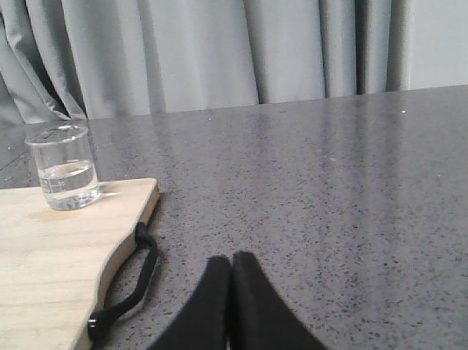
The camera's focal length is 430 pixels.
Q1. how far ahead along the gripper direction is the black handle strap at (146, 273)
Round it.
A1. 13 cm

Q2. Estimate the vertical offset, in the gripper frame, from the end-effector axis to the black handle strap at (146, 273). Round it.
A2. 9 cm down

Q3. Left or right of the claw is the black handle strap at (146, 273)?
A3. Left

